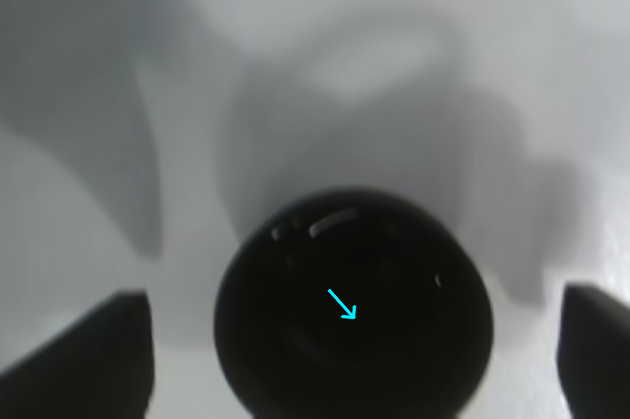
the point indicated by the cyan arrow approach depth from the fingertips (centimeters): 3.1
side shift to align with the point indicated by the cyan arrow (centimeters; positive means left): -0.4
